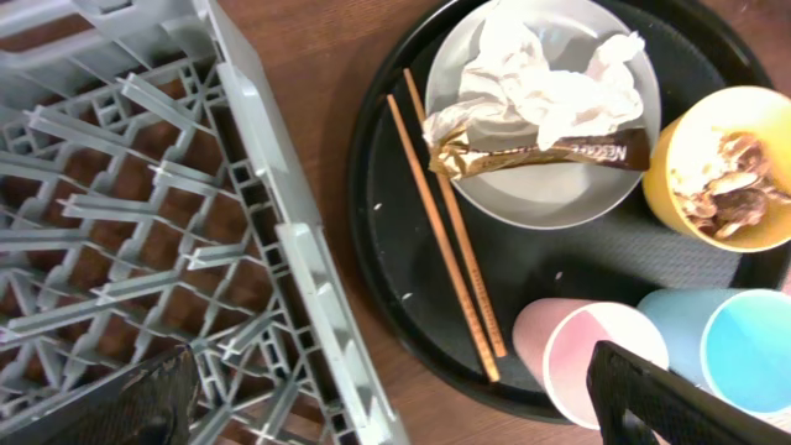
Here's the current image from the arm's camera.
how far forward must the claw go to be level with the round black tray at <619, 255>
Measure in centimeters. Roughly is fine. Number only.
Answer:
21
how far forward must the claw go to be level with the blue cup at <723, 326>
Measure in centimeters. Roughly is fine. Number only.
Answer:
16
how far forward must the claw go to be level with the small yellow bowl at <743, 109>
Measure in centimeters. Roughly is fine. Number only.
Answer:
24
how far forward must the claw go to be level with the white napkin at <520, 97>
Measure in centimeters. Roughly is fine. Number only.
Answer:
21
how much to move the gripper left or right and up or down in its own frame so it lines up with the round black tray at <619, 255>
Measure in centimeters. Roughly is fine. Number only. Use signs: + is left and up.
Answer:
[-18, -10]
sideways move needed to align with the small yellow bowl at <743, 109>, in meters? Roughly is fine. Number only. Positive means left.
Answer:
-0.26
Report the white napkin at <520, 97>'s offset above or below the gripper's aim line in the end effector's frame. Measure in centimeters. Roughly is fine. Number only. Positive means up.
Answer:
3
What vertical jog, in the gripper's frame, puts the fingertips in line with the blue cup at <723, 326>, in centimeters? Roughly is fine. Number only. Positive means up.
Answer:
-12
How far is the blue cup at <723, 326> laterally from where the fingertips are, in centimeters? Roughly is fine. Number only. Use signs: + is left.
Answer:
-24
